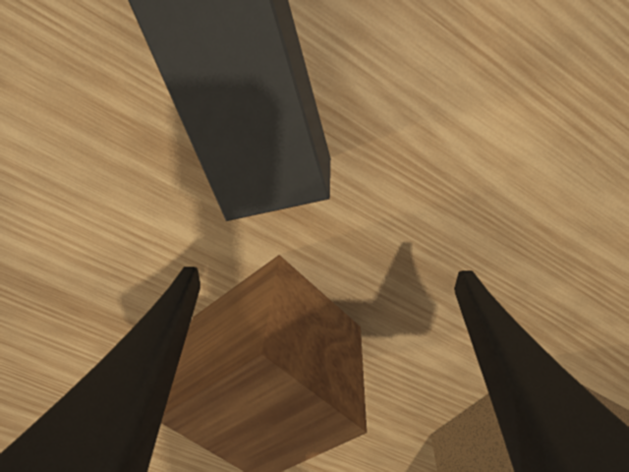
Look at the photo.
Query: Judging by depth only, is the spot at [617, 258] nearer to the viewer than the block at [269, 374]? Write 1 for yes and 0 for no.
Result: 0
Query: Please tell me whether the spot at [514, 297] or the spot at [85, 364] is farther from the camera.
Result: For the spot at [514, 297] versus the spot at [85, 364], the deeper object is the spot at [85, 364].
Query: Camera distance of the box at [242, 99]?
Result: The distance between the lens and the box at [242, 99] is 132 millimetres.
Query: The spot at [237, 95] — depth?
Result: The spot at [237, 95] sits 131 millimetres from the camera.
